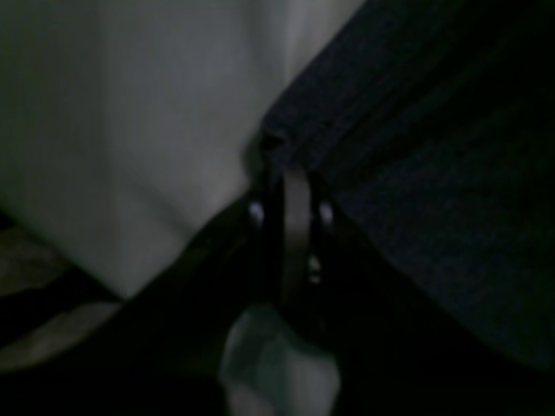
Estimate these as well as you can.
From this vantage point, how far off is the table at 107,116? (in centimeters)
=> 12.3 cm
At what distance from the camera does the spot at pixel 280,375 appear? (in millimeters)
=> 122 mm
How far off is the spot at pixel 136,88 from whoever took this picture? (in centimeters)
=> 12.1 cm
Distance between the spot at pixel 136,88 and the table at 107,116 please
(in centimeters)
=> 1.6 cm
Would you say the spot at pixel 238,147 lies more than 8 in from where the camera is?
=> no
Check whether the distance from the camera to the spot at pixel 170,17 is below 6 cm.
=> no
